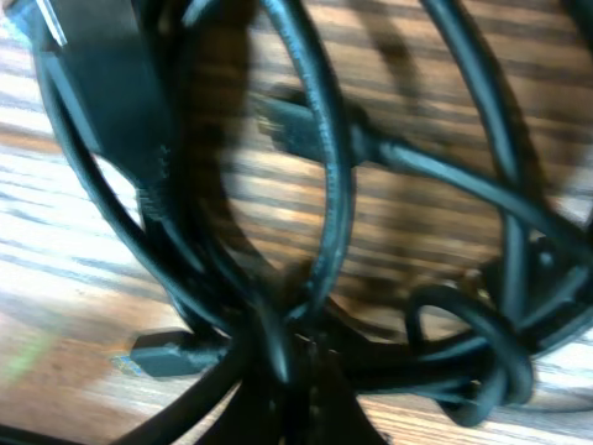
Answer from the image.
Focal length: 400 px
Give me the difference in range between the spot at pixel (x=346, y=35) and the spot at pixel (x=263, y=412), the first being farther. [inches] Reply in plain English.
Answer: Just about 1.0 in.
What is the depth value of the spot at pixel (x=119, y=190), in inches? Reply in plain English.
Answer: Around 4.6 in.
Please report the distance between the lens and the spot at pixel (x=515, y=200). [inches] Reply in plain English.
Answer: I'd say 3.4 in.
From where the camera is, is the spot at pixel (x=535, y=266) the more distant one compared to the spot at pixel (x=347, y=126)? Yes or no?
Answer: Yes.
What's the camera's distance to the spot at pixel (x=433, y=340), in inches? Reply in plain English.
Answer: Roughly 4.6 in from the viewpoint.
